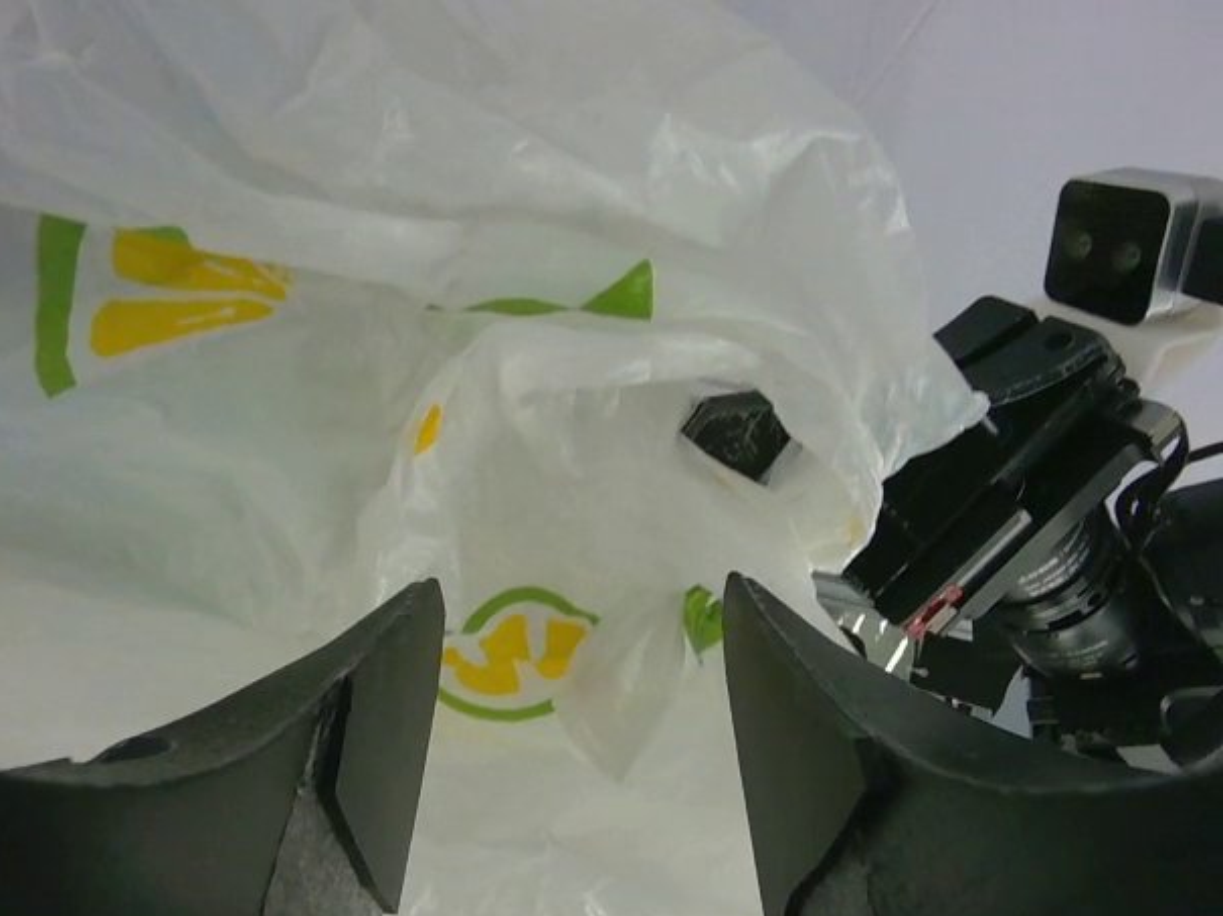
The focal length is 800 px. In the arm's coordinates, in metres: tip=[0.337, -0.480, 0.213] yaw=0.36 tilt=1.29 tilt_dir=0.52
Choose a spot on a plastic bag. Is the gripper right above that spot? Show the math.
Plastic bag: pixel (532, 223)
Where the gripper would land: (60, 473)
Error right in the image ≈ 0.051 m
Error up in the image ≈ 0.047 m
Image right, in the arm's axes = (cos(yaw), sin(yaw)) = (cos(0.36), sin(0.36)) = (0.936, 0.352)
Image up, in the arm's axes = (-sin(yaw), cos(yaw)) = (-0.352, 0.936)
Move = error right × image right + error up × image up = 0.051 × (0.936, 0.352) + 0.047 × (-0.352, 0.936) = (0.031, 0.062) m
Goal = tip + move = (0.337, -0.480) + (0.031, 0.062) = (0.368, -0.418) m
Length of the move = √(0.031² + 0.062²) = 0.069 m
Lined up (within 0.02 m)? 0.069 ≥ 0.02, so no
